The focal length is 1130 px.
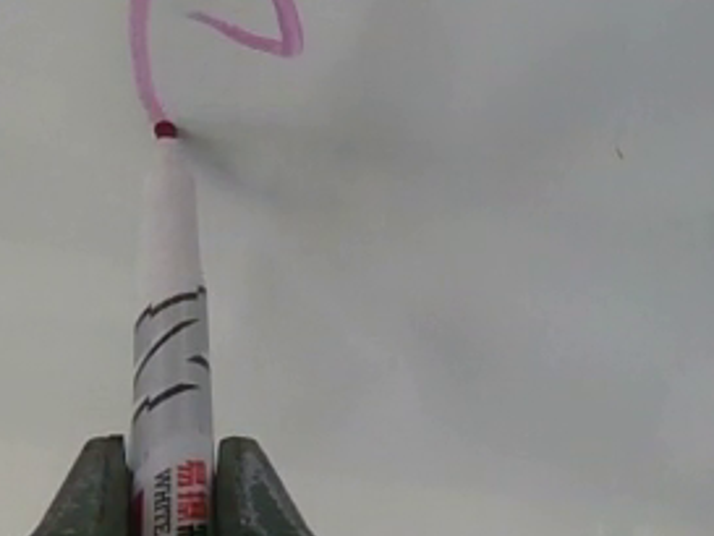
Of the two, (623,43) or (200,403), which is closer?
(200,403)

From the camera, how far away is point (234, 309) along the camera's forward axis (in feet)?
0.69

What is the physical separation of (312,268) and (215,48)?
0.05 metres

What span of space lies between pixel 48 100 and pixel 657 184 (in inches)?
3.67

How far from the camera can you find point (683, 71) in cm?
15.8

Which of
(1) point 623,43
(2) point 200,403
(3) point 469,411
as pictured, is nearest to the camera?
(2) point 200,403

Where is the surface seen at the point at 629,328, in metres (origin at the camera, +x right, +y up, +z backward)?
(0.046, -0.011, -0.201)

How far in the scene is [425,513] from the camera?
25.9cm

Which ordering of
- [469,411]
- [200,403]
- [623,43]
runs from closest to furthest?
[200,403], [623,43], [469,411]

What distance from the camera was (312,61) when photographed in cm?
16.2

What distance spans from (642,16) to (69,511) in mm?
96

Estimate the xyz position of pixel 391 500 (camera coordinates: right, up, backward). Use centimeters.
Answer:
(0.7, -5.3, -25.7)

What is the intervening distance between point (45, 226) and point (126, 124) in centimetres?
3.2

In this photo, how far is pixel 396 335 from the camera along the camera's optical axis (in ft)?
0.69

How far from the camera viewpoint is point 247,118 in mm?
172

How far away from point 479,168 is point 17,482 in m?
0.15

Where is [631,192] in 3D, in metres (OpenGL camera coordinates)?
(0.040, 0.011, -0.176)

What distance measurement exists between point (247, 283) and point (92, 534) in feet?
0.35

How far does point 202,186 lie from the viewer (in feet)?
0.61

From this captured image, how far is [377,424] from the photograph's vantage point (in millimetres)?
233

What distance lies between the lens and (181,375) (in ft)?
0.45
